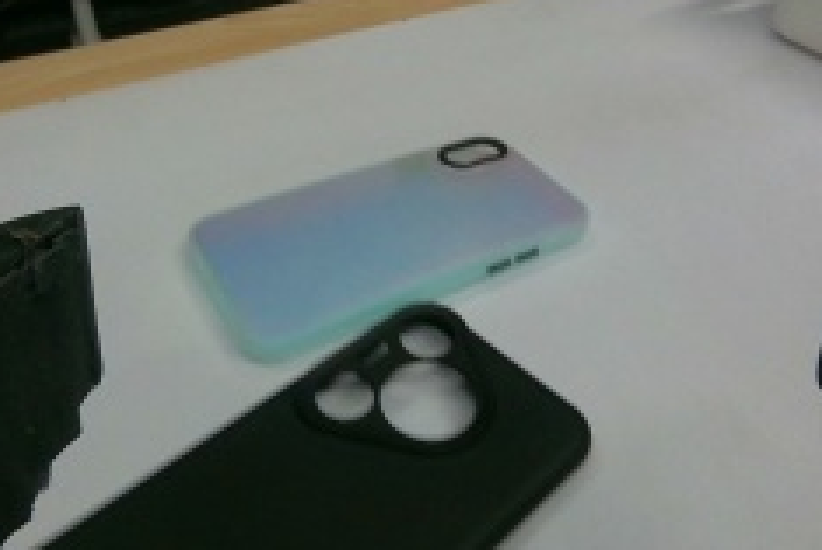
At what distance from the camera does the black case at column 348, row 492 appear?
about 20.5 cm
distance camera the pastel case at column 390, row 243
about 28.6 cm
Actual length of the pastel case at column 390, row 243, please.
about 14.8 cm
